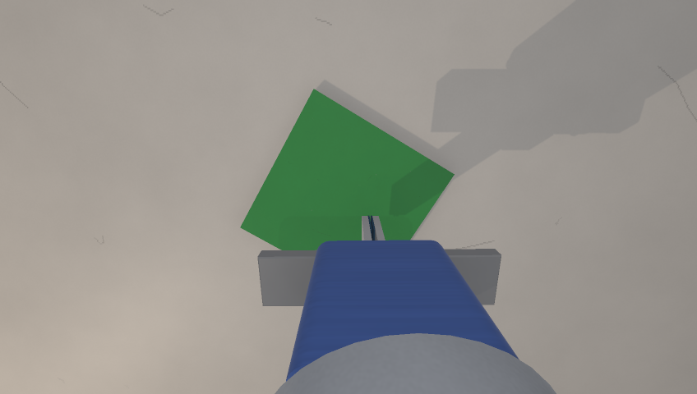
[request] Camera-to-tile seen at x=342, y=182 range?
A. 16.5 centimetres
B. 10.6 centimetres
C. 6.8 centimetres
[reply] A. 16.5 centimetres
[request] Is the spot at pixel x=95, y=288 more in the foreground than the spot at pixel x=639, y=39?
A. Yes
B. No
[reply] B. No
[request] The spot at pixel x=314, y=166 or the spot at pixel x=546, y=337: which one is nearer the camera?
A. the spot at pixel x=546, y=337
B. the spot at pixel x=314, y=166
[reply] B. the spot at pixel x=314, y=166
[request] I'd like the distance from the camera to the spot at pixel x=618, y=227.
A. 17.2 centimetres
B. 26.2 centimetres
[reply] A. 17.2 centimetres
[request] For this image, determine the depth of the spot at pixel x=214, y=140.
A. 16.6 centimetres
B. 7.6 centimetres
[reply] A. 16.6 centimetres
